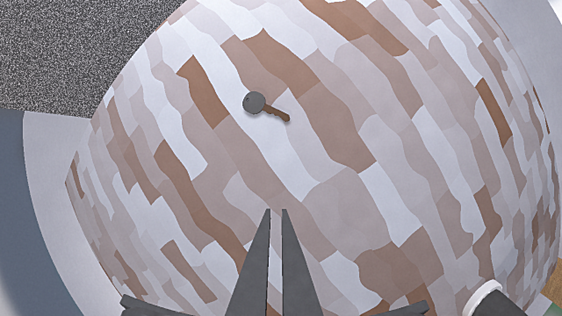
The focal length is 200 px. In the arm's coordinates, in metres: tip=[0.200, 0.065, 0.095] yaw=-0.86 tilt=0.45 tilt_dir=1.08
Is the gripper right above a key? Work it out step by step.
Key: pixel (261, 105)
Where the gripper would land: (291, 189)
Error right in the picture ≈ -0.034 m
Error up in the picture ≈ 0.089 m
Picture right, in the arm's axes = (cos(yaw), sin(yaw)) = (cos(-0.86), sin(-0.86)) = (0.652, -0.758)
Picture up, in the arm's axes = (-sin(yaw), cos(yaw)) = (0.758, 0.652)
Move = error right × picture right + error up × picture up = -0.034 × (0.652, -0.758) + 0.089 × (0.758, 0.652) = (0.045, 0.084) m
Goal = tip + move = (0.200, 0.065) + (0.045, 0.084) = (0.245, 0.149) m
Length of the move = √(0.045² + 0.084²) = 0.095 m
Lined up (within 0.02 m)? 0.095 ≥ 0.02, so no
